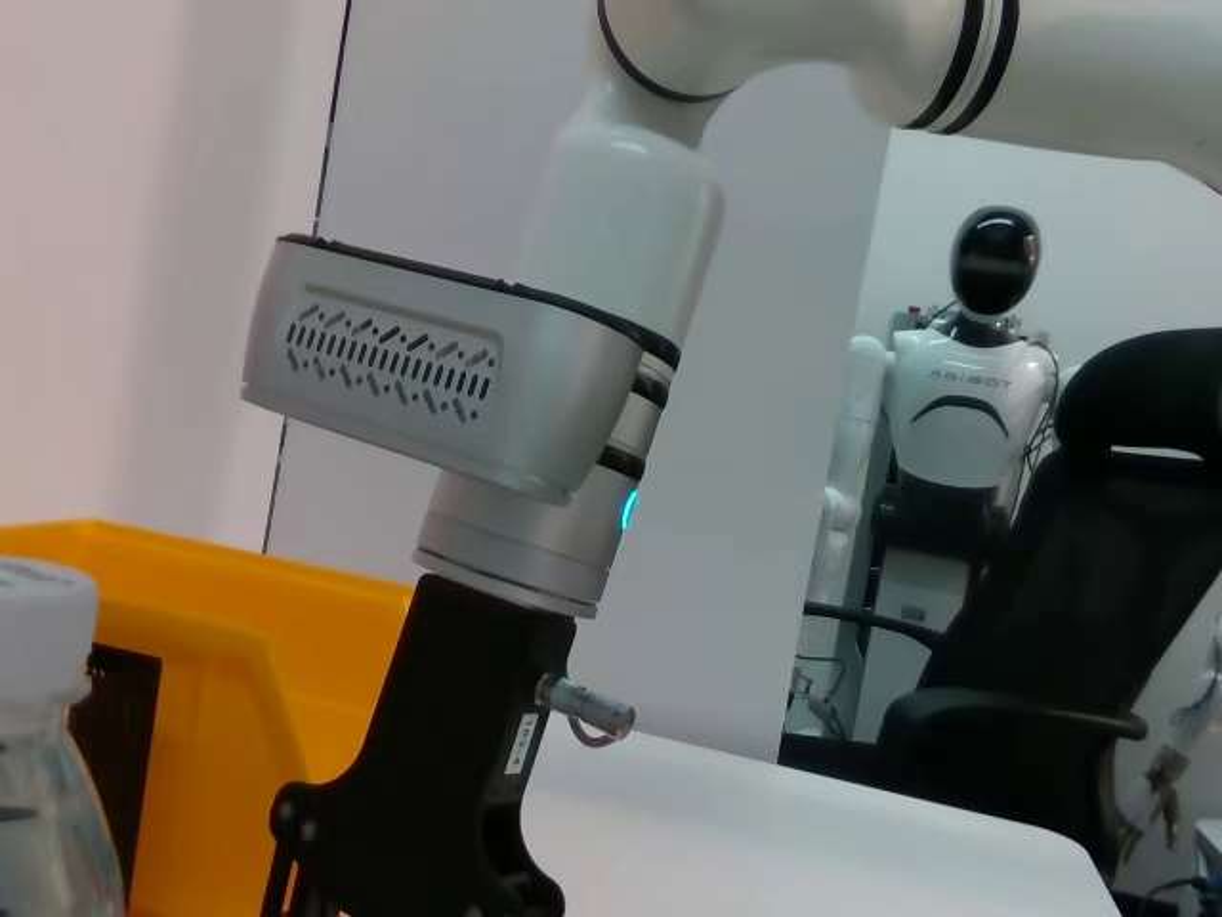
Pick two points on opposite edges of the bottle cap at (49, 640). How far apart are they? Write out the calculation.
Real size ≈ 2.4 cm
Opposite edges: (49, 564), (49, 700)
Size in the image = 700 - 564 = 136 px
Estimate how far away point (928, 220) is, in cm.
249.8
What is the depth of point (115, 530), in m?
0.570
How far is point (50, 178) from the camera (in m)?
0.616
